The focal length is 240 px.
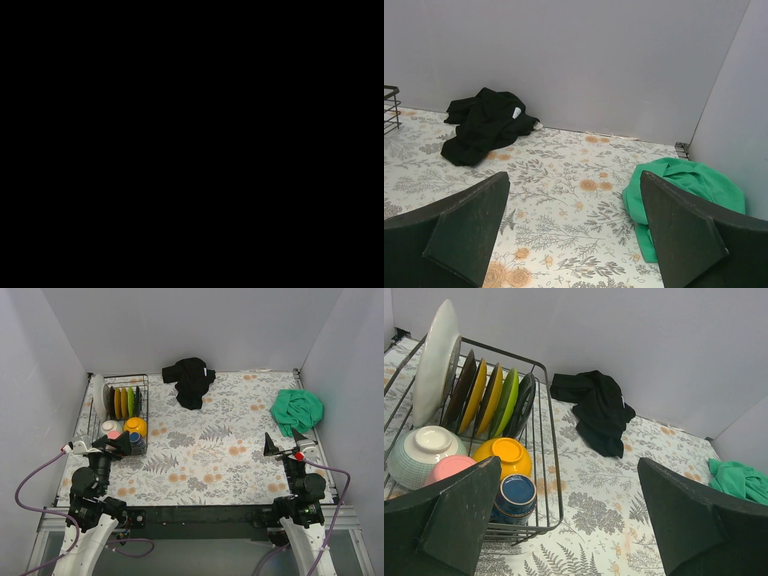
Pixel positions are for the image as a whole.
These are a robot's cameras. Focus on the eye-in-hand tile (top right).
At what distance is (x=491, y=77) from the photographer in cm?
71.1

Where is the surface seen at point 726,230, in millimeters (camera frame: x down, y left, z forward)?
(23, -41, 63)

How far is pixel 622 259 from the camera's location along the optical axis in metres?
0.386

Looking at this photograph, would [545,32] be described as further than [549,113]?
No

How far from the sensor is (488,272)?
34.7 centimetres

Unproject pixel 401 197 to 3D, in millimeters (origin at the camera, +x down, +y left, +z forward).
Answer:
(98, 336, 449)

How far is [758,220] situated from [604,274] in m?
0.339

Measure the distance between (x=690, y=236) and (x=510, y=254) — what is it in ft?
1.164

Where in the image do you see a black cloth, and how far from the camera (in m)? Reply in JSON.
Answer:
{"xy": [484, 123], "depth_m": 0.614}

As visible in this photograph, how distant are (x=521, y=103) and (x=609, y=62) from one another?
0.933 feet

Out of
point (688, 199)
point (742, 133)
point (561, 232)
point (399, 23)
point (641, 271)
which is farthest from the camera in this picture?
point (399, 23)

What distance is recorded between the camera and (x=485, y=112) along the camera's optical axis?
25.39 inches

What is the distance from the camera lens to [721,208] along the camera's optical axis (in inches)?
3.44

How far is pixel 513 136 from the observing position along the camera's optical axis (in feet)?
2.111

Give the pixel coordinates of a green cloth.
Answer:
[684,186]

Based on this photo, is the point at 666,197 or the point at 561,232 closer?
the point at 666,197

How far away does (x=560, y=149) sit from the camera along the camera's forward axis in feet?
2.105

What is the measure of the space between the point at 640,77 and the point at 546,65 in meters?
0.268

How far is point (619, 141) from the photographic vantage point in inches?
27.65
